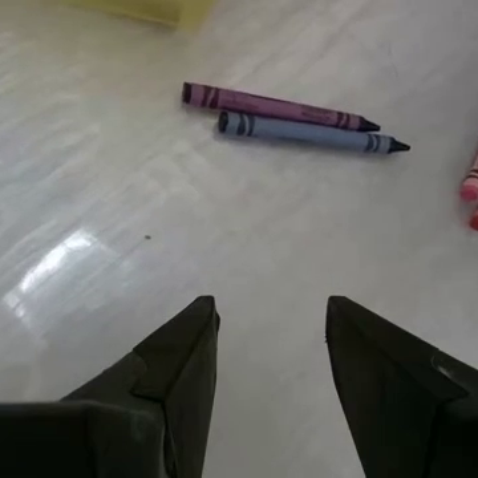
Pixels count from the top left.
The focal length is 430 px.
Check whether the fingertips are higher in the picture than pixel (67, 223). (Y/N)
N
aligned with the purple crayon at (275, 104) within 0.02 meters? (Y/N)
N
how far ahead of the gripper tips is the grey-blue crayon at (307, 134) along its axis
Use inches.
3.7 inches
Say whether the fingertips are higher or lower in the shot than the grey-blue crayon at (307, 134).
lower
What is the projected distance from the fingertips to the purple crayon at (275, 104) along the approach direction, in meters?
0.096 meters
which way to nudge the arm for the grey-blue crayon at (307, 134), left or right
right
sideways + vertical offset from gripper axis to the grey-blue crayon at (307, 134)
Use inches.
right 0.9 inches and up 1.4 inches
